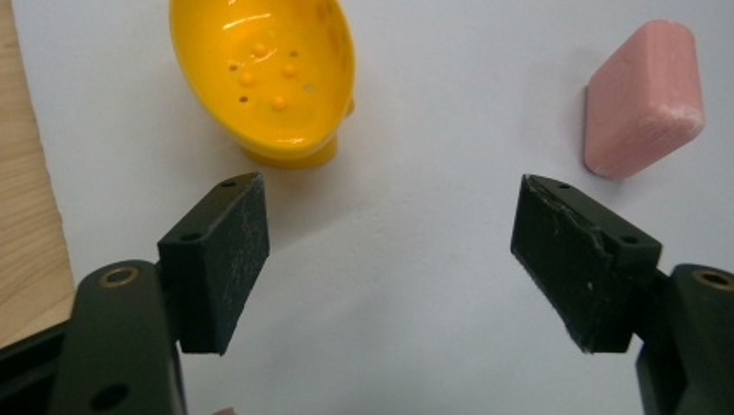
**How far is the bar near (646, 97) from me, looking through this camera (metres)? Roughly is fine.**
Around 0.18 m.

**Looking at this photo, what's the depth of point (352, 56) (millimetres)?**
Around 159 mm.

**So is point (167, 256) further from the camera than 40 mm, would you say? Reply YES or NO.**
YES.

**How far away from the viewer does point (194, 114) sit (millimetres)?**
Around 199 mm.

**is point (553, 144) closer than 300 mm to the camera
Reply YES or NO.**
YES.

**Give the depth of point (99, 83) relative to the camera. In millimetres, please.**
Around 198 mm.

